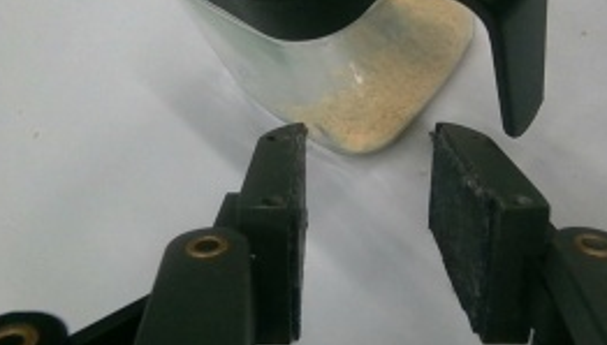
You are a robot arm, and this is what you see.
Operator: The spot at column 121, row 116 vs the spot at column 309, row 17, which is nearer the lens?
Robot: the spot at column 309, row 17
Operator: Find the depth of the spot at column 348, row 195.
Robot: ~16.3 cm
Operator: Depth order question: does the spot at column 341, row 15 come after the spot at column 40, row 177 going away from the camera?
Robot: no
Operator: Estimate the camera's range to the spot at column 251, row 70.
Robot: ~18.4 cm
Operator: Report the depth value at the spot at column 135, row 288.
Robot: ~17.4 cm
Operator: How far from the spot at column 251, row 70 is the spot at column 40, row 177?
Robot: ~9.7 cm
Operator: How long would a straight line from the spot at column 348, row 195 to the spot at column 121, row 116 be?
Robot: ~10.3 cm
